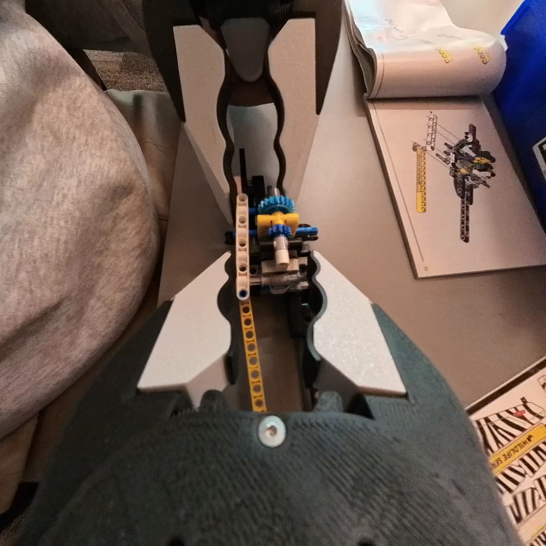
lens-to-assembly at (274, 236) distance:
13.1 centimeters.
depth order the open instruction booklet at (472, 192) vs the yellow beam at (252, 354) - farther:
The open instruction booklet.
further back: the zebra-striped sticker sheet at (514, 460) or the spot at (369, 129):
The spot at (369, 129).
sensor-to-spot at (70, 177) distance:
13.0 centimeters.
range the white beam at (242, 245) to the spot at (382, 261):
11.8 centimeters.
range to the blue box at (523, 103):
22.0 centimeters.
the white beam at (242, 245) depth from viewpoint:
14.6 centimeters.
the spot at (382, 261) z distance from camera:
18.9 centimeters.
